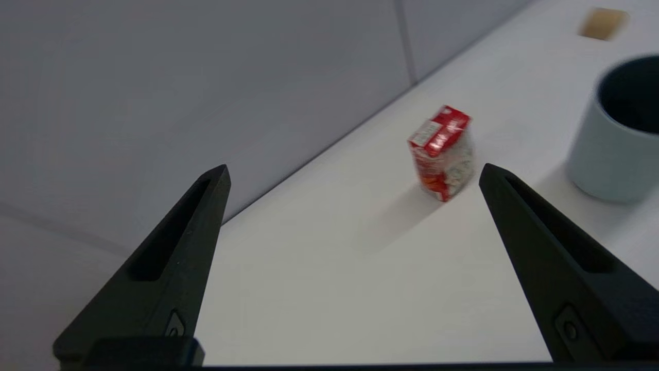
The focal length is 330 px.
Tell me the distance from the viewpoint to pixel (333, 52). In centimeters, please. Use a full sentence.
Pixel (333, 52) lies at roughly 33.9 cm from the camera.

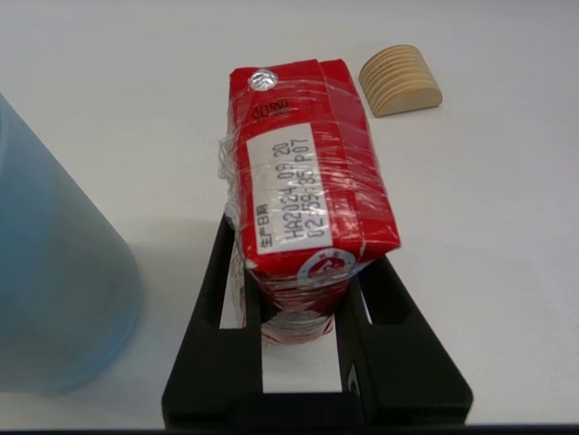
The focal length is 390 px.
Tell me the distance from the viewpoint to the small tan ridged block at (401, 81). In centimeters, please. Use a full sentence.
The small tan ridged block at (401, 81) lies at roughly 20.6 cm from the camera.

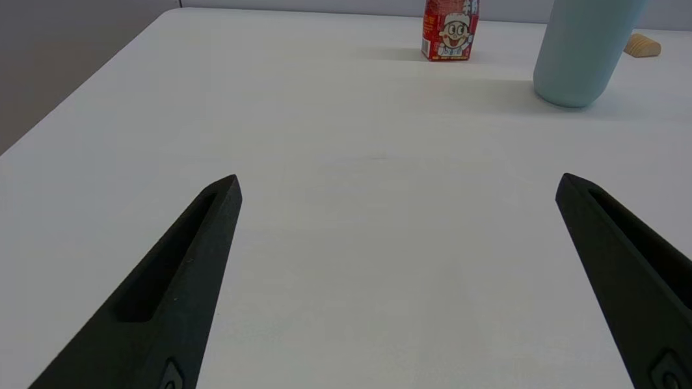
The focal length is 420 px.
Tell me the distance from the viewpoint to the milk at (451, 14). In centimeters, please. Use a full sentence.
The milk at (451, 14) lies at roughly 43.4 cm from the camera.

